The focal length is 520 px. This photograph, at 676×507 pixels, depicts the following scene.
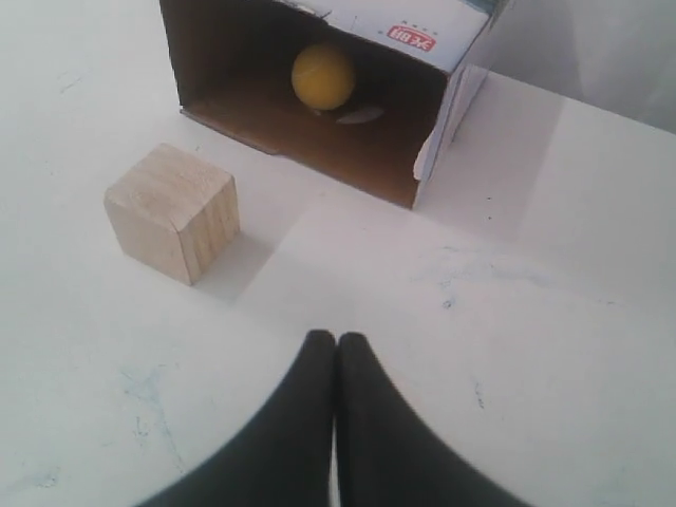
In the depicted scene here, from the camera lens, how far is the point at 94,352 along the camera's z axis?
13.20 inches

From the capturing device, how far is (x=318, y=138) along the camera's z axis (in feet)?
1.572

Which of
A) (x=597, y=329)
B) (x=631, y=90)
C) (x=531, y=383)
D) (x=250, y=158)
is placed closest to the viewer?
(x=531, y=383)

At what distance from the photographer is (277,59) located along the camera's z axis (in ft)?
1.812

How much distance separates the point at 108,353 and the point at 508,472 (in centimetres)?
25.7

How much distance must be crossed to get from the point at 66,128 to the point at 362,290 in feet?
0.994

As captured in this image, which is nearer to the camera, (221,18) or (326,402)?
(326,402)

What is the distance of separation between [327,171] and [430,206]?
0.094 metres

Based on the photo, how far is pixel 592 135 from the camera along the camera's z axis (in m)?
0.520

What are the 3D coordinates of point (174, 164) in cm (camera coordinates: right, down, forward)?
(-11.2, -4.7, 36.0)

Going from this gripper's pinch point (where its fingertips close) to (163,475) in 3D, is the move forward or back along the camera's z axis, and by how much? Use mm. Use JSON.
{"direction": "forward", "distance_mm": 173}

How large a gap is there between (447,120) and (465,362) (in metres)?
0.179

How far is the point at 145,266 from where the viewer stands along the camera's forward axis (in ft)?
1.242

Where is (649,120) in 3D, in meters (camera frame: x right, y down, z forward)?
(0.361, -0.128, 0.608)

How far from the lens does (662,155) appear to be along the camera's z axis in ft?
1.672

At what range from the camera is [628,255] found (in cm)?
42.5

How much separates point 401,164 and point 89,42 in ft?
1.163

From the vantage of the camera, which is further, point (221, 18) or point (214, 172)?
point (221, 18)

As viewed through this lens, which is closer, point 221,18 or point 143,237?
point 143,237

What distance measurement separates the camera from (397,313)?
1.218ft

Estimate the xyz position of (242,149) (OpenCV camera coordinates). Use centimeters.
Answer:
(-8.4, -7.4, 46.6)

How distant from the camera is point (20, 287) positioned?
0.360 m

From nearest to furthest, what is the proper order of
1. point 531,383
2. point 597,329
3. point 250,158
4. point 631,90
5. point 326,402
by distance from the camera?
point 326,402 < point 531,383 < point 597,329 < point 250,158 < point 631,90

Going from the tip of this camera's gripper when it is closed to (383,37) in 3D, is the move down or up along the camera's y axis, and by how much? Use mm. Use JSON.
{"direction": "up", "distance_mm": 162}

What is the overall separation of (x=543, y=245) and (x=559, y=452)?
165 mm

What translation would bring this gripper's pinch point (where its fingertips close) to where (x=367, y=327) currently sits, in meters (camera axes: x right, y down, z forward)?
(0.022, 0.035, 0.242)

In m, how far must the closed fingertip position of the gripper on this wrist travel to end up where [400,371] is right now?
0.235
